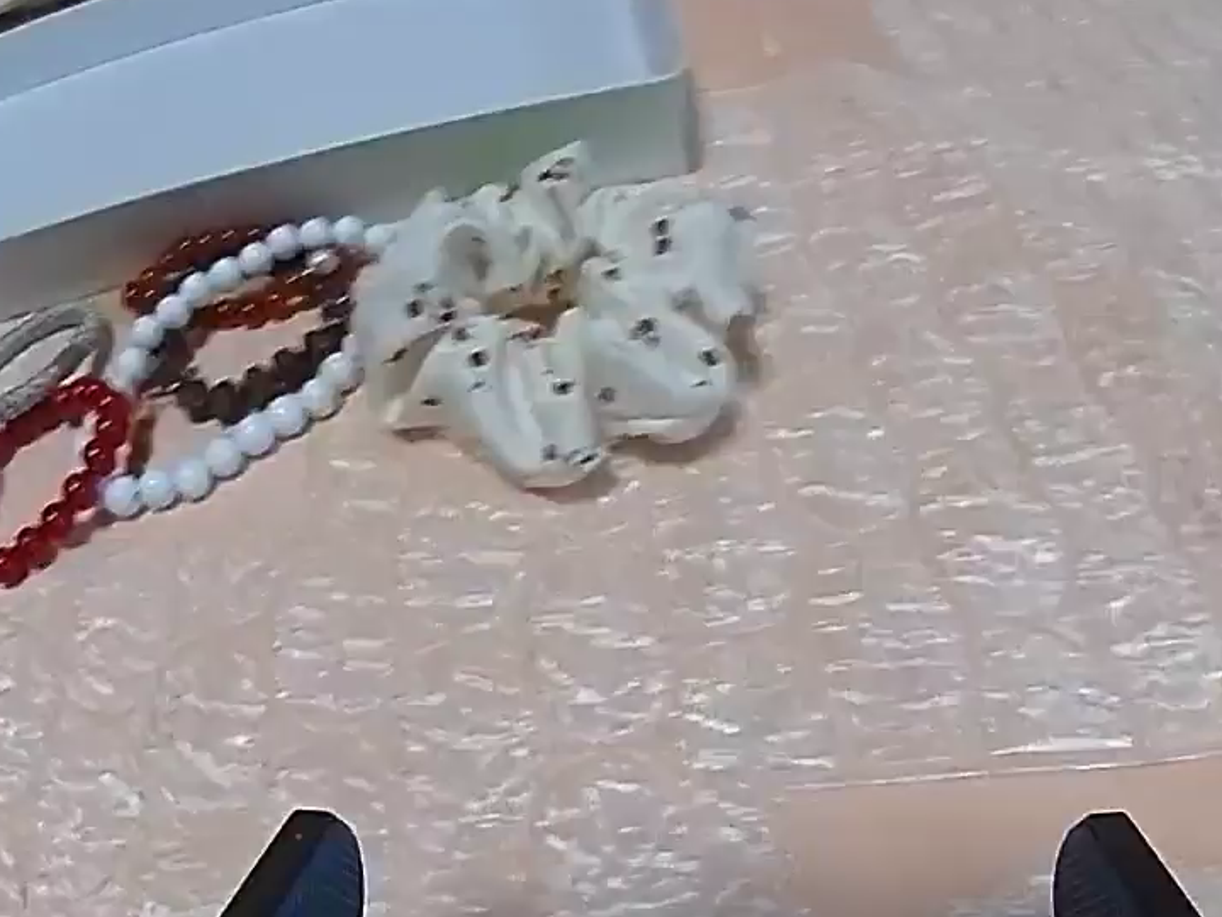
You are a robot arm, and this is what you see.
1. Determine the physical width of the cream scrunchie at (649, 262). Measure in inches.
3.5 in.
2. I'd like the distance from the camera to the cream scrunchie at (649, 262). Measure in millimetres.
220 mm.
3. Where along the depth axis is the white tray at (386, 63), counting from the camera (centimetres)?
35.6 cm.
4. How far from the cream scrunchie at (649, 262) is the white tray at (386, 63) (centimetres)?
21.3 cm.
